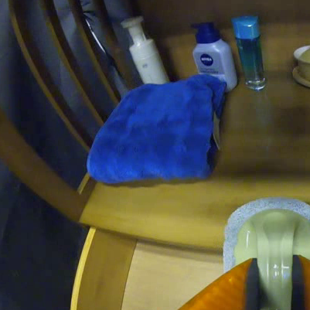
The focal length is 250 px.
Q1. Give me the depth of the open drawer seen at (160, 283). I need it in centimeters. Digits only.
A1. 32.3

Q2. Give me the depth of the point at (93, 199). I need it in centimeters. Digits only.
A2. 33.0

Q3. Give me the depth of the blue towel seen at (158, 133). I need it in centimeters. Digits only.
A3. 27.6

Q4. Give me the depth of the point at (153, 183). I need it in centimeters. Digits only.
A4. 30.1

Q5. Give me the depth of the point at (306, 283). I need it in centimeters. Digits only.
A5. 8.5

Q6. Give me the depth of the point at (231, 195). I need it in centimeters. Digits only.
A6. 24.3

